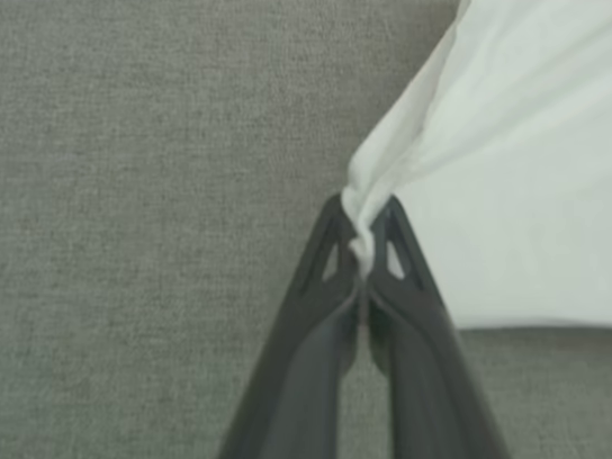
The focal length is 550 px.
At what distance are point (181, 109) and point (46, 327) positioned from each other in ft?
0.23

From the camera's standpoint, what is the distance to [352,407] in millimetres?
142

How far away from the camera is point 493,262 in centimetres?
15.1

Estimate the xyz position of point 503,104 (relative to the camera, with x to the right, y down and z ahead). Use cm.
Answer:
(6.0, -3.8, 16.0)

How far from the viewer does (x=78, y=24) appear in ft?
0.58

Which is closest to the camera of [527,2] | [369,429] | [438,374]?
[438,374]

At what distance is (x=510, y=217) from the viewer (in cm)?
15.4

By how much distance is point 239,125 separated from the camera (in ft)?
0.55

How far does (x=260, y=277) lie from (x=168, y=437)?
0.04 metres

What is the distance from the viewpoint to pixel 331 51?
7.02 inches

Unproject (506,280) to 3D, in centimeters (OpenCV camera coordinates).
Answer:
(5.5, 1.4, 15.1)

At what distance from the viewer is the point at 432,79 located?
0.16 meters

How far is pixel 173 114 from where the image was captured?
0.545 ft

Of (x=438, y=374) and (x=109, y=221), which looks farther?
(x=109, y=221)

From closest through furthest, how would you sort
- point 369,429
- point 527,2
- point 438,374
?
point 438,374 → point 369,429 → point 527,2

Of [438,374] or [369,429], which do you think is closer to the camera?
[438,374]

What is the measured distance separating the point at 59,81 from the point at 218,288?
0.271 ft

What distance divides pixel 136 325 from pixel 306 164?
2.51 inches

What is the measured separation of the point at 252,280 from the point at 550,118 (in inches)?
3.99

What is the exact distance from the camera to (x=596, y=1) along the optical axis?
0.17 m

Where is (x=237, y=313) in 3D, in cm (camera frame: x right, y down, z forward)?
(-1.8, 2.2, 14.8)

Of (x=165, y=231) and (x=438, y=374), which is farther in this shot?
(x=165, y=231)

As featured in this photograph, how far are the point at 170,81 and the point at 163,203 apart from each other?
0.04 m
